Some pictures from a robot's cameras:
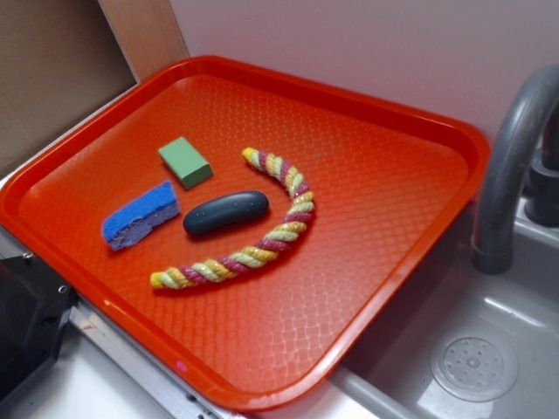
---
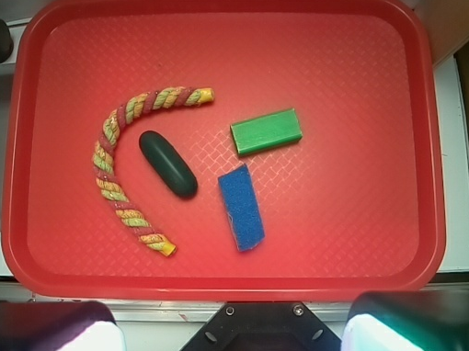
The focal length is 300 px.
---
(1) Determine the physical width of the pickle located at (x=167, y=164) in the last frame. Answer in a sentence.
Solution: The physical width of the pickle located at (x=167, y=164) in the last frame comes out to 0.025 meters.
